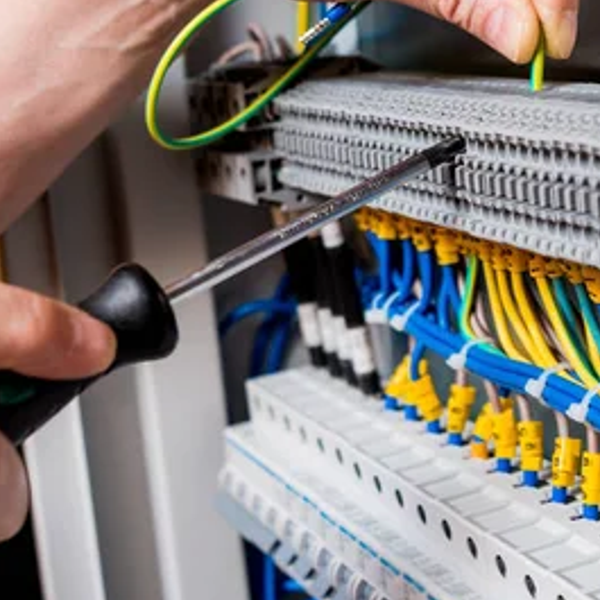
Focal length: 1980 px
i need the depth for the screwdriver metal shaft
=> approx. 72.5 cm
What's your best estimate of how long the screwdriver metal shaft is?
=> approx. 12.1 cm
Need depth of the green and yellow wire seen at (300, 60) from the camera.
=> approx. 86.3 cm
